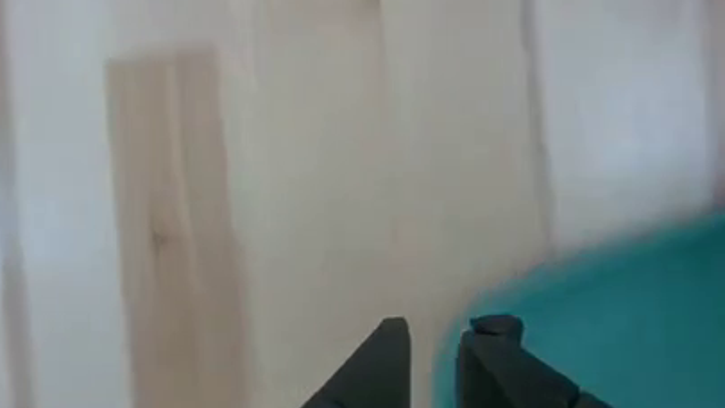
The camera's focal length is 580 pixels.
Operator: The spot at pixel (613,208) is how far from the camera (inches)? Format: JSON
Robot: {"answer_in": 6.3}
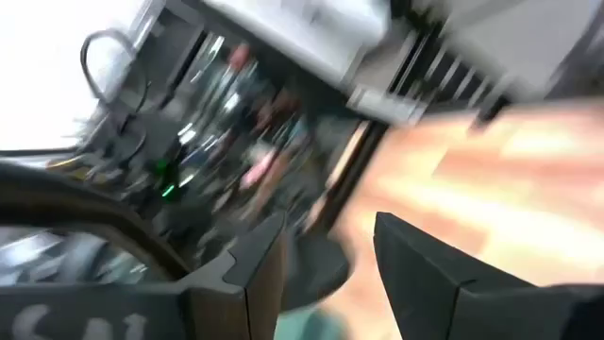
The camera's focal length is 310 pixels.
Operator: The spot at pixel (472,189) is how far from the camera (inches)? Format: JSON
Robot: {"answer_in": 14.5}
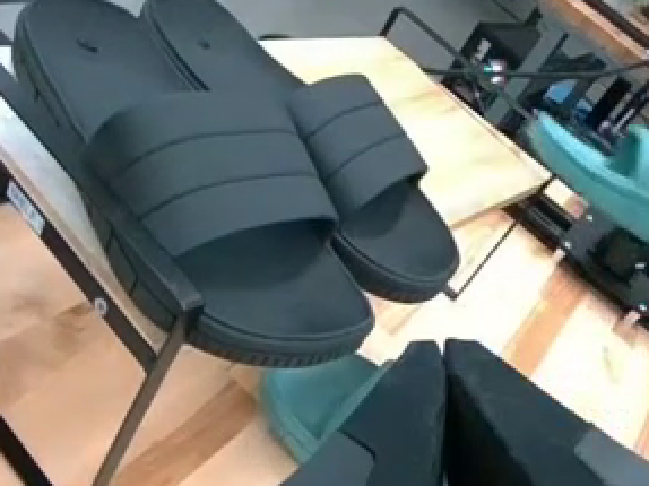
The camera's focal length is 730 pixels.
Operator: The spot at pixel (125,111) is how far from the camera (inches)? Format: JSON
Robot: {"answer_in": 12.1}
